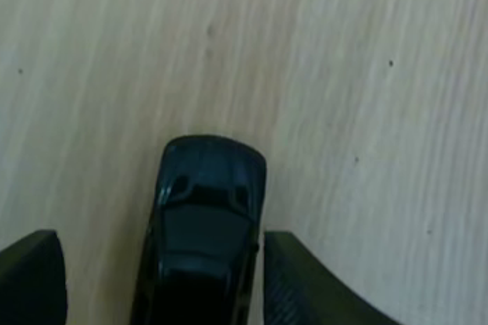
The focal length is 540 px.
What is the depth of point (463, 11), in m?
0.159
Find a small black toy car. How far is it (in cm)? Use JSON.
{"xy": [195, 310], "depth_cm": 12.1}
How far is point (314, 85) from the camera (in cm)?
15.3
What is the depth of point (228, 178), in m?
0.132
